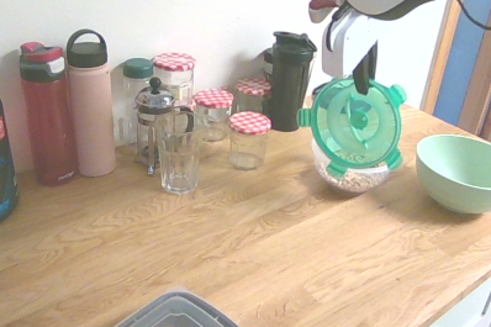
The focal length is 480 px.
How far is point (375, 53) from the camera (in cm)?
74.8
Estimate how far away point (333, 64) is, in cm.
65.8
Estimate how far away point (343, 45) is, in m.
0.633
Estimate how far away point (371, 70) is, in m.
0.759
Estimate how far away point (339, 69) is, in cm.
65.7
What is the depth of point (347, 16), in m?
0.644
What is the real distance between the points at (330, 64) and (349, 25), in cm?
6.0
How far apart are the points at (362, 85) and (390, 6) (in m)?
0.299
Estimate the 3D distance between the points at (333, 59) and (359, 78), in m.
0.137
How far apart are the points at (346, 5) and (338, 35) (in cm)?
4.1
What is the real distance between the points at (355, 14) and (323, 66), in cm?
8.1
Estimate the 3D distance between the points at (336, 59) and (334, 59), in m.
0.002
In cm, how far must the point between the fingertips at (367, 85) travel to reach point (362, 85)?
1.2
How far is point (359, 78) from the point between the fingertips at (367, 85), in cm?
2.8
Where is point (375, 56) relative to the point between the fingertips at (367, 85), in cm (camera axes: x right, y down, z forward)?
0.3, -4.3, -4.2
